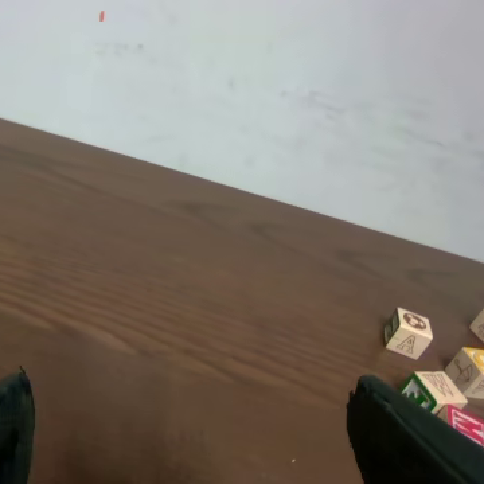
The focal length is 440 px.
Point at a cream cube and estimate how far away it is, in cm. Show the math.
Position in the image: (409, 328)
Endpoints: (400, 352), (415, 313)
Size in pixels = √((415 − 400)² + (352 − 313)²) = 42 px
True size ≈ 3.8 cm
Distance = focal length × true size ÷ size in pixels = 440 × 3.8 ÷ 42 = 39.8 cm
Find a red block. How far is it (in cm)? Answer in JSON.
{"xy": [465, 418], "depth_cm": 30.3}
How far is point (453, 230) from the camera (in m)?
0.599
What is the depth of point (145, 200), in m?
0.514
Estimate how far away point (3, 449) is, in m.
0.084
